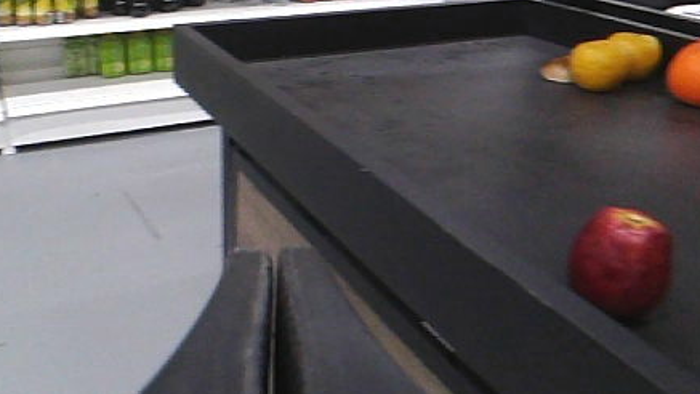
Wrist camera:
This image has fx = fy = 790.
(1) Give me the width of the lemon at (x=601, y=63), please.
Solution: roughly 84 millimeters
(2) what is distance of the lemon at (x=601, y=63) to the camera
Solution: roughly 1149 millimeters
